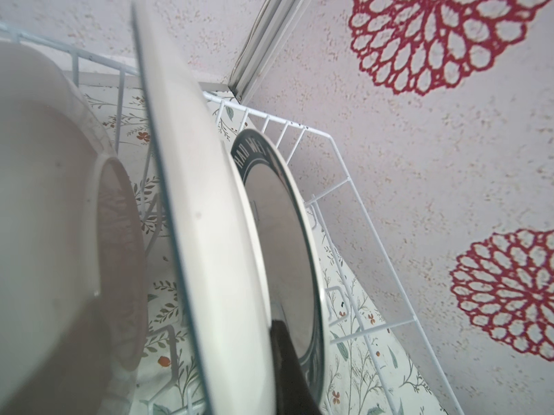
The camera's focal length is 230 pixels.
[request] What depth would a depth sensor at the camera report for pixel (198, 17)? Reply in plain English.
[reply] The depth is 332mm.
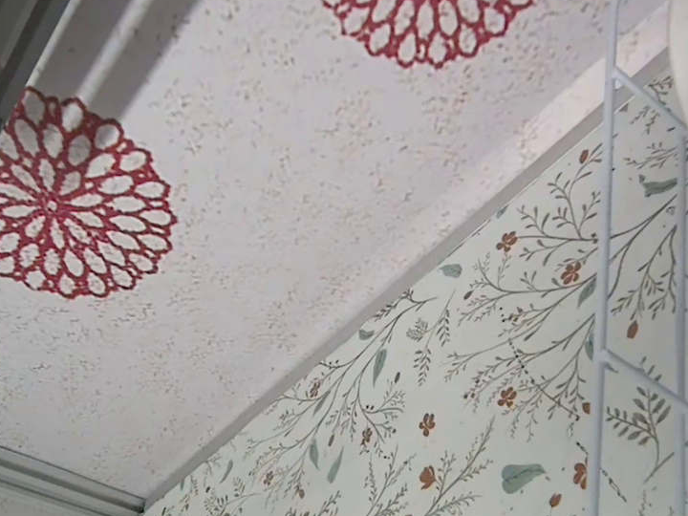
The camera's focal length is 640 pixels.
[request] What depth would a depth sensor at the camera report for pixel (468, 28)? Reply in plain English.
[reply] The depth is 495mm.
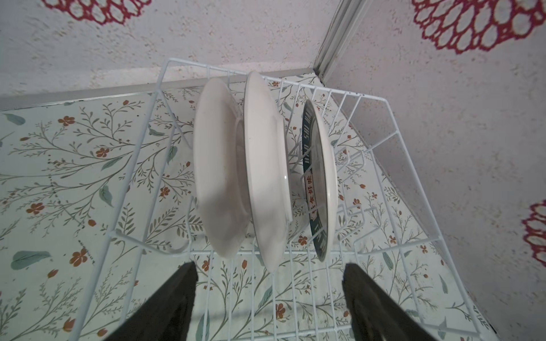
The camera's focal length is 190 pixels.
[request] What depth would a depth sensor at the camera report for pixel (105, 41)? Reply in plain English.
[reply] The depth is 305mm.
